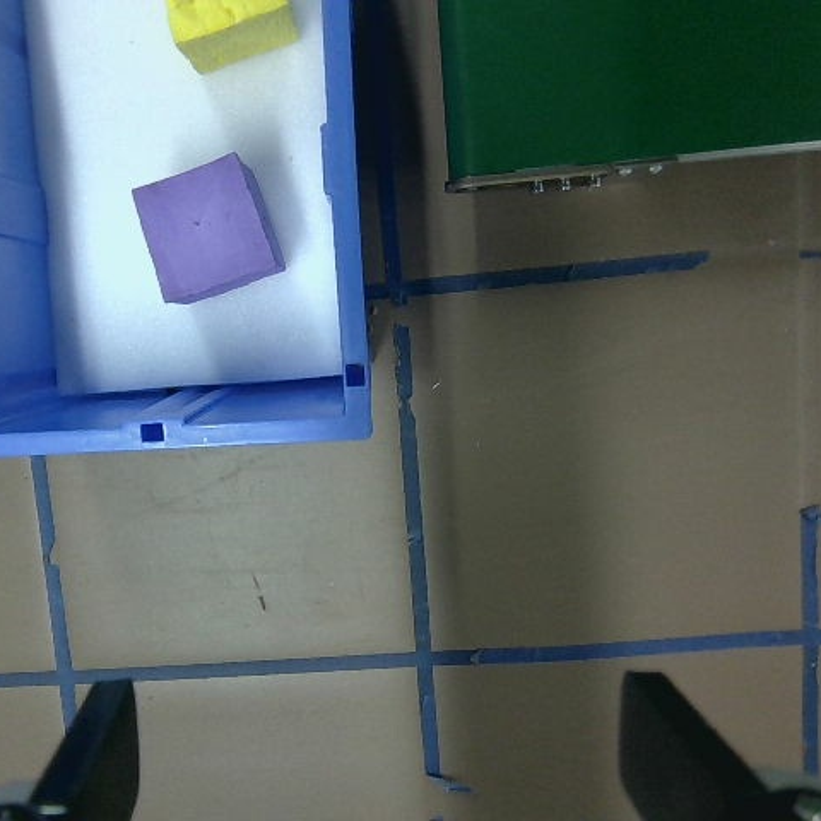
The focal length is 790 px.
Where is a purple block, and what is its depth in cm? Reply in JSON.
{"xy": [209, 231], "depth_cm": 39.7}
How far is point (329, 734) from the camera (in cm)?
52.5
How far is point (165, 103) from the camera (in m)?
0.448
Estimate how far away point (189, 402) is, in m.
0.428
